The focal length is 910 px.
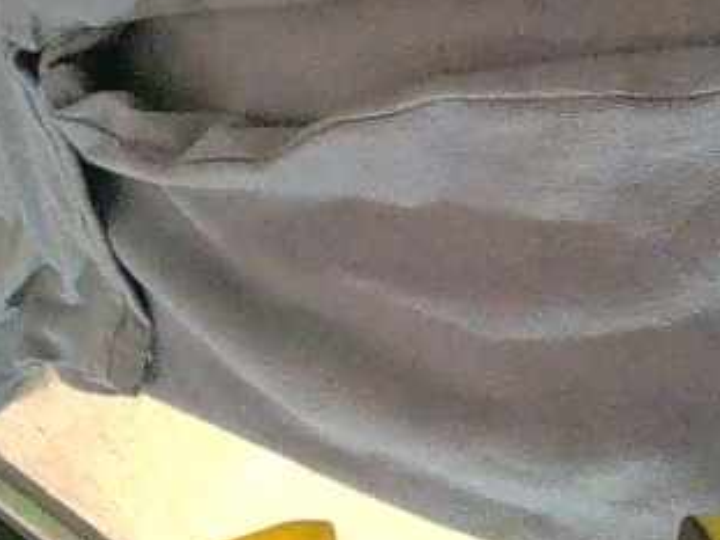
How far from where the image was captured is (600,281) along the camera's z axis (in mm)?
162

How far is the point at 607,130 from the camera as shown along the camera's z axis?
0.147 metres

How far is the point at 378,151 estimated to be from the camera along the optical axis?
185mm

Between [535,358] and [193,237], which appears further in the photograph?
[193,237]

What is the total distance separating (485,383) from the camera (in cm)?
19.0

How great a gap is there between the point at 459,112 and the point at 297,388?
88 mm

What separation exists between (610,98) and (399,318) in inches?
3.07

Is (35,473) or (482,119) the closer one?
(482,119)

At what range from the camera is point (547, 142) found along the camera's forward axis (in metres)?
0.156

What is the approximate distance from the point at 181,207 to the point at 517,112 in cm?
11.7

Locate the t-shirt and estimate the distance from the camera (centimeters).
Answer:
[644, 128], 14.2 centimeters

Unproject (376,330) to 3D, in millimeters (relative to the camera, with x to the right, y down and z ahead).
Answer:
(4, 14, 210)

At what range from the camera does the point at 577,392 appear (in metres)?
0.174

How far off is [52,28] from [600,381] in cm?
17.6

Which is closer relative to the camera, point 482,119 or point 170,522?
point 482,119

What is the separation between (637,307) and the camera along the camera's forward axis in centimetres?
15.8

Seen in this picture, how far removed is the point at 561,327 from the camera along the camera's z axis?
17.1 centimetres

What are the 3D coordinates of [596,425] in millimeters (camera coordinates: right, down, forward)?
(45, 30, 171)
